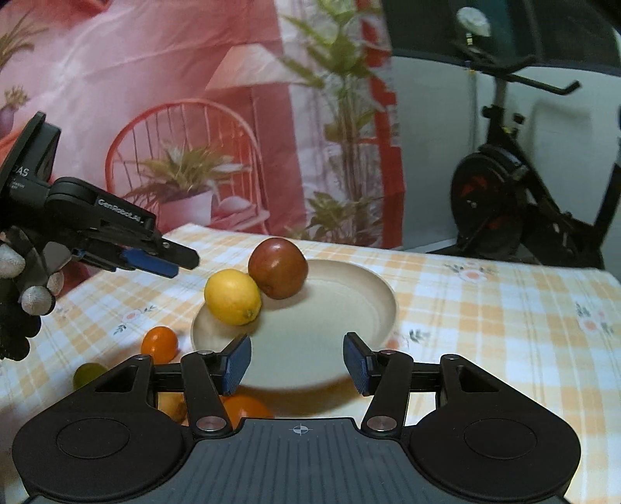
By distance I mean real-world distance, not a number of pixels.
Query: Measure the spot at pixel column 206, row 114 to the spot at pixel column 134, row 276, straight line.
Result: 432mm
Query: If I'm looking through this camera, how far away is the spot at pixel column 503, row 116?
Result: 799mm
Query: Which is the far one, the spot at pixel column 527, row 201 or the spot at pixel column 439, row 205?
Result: the spot at pixel column 439, row 205
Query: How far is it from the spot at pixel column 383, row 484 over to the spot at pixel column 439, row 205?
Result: 1549mm
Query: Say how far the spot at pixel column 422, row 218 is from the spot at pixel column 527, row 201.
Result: 602mm
